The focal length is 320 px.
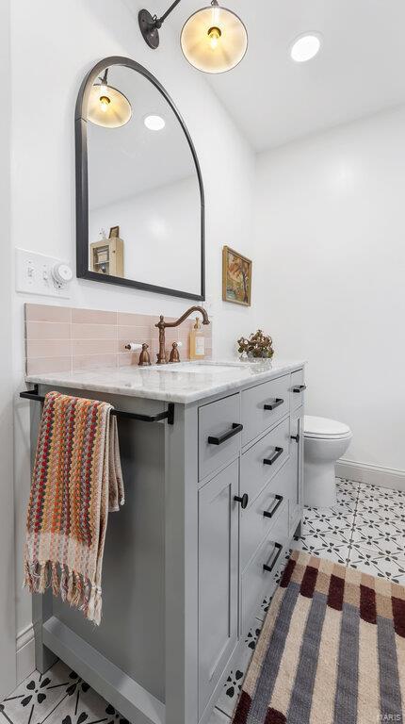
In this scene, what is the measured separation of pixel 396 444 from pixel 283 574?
4.45ft

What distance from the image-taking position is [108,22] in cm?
126

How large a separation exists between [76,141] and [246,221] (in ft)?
5.45

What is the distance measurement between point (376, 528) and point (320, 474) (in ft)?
1.27

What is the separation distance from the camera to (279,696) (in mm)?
938

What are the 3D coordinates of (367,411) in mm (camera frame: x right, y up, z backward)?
(1209, -362, -2326)

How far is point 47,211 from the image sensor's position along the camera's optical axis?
103 centimetres

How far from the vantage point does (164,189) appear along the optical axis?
157 cm

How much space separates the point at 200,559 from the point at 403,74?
9.12 ft

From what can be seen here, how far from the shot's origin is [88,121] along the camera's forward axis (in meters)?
1.14

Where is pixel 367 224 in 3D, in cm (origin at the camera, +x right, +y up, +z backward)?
(118, 98, -228)

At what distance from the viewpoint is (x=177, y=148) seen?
1.63 metres

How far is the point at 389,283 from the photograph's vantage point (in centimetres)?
222

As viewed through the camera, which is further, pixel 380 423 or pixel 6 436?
pixel 380 423

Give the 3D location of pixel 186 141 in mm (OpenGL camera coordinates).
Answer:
(-87, 1162, -1681)

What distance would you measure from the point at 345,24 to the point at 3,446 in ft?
8.02

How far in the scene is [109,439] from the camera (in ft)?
2.40

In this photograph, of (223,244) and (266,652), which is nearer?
(266,652)

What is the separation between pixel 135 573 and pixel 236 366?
987 mm

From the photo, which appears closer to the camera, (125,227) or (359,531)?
(125,227)

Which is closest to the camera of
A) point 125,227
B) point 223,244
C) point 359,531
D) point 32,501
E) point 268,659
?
point 32,501

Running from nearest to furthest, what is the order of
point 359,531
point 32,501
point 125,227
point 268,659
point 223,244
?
1. point 32,501
2. point 268,659
3. point 125,227
4. point 359,531
5. point 223,244

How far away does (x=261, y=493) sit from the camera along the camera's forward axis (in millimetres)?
1119
